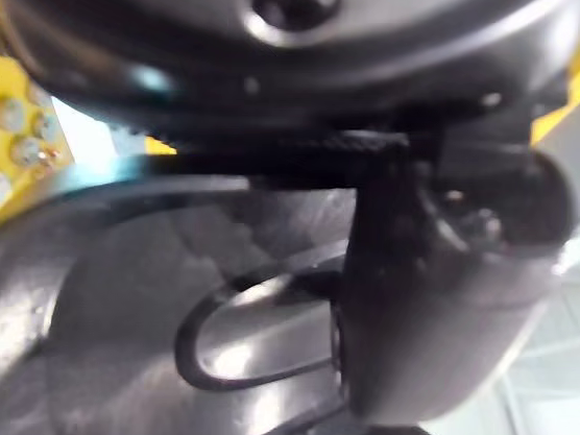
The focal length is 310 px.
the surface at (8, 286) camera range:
7cm
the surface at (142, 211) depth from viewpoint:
7cm
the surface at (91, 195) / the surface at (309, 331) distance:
8cm
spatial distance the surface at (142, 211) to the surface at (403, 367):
7cm
